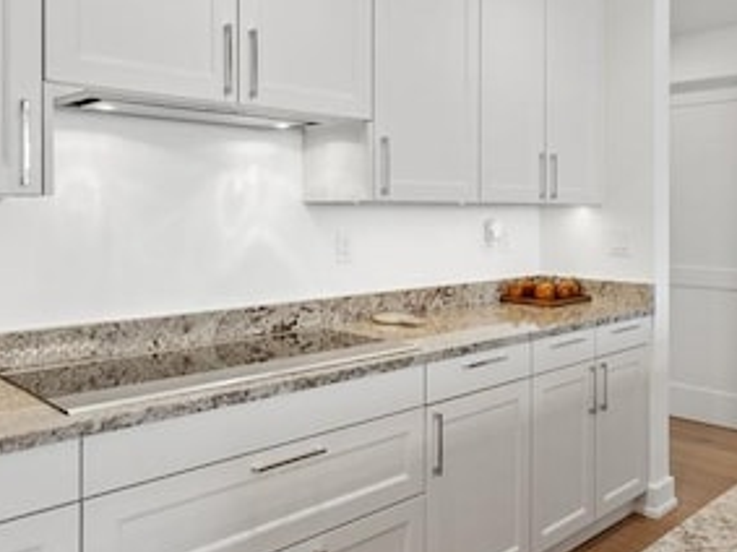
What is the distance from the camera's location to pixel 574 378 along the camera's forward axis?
8.67ft

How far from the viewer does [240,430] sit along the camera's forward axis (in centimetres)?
181

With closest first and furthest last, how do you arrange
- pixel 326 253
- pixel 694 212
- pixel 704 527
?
pixel 704 527
pixel 326 253
pixel 694 212

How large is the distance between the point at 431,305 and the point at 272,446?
4.19ft

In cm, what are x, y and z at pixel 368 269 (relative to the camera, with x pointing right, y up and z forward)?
(2, 3, 285)

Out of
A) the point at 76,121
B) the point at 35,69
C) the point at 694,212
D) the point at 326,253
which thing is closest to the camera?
the point at 35,69

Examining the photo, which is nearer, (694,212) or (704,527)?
(704,527)

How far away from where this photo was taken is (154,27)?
6.45 ft

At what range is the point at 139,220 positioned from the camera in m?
2.30

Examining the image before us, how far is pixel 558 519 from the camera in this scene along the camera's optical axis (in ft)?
8.70

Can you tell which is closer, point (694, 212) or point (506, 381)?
point (506, 381)

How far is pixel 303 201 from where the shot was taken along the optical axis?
2.65 m

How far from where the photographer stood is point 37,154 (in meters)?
1.84

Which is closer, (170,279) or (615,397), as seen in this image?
(170,279)

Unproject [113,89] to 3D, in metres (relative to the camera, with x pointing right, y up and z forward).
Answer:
(-0.61, 0.47, 1.93)

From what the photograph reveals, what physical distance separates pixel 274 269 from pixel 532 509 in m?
1.22

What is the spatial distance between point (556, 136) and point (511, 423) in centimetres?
128

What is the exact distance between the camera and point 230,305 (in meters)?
2.49

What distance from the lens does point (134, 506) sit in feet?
5.55

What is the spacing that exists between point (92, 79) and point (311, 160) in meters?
0.85

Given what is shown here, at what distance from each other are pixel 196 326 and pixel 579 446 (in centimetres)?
143

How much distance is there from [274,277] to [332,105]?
637mm

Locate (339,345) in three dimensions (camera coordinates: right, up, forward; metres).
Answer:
(-0.07, -0.20, 2.29)
